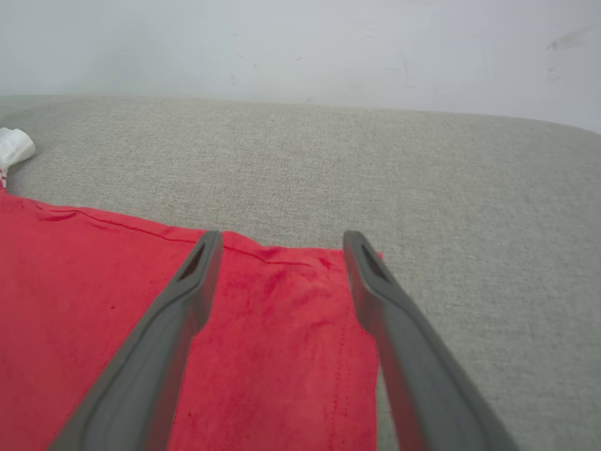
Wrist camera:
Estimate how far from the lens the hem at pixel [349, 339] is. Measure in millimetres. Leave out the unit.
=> 152
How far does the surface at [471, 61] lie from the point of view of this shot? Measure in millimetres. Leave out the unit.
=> 447
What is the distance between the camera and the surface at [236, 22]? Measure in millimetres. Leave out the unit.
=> 437
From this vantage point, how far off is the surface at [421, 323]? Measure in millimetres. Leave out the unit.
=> 73
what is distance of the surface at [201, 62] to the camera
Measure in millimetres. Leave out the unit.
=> 484
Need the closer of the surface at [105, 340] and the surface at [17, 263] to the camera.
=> surface at [105, 340]
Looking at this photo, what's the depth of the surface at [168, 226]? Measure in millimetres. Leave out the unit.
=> 192
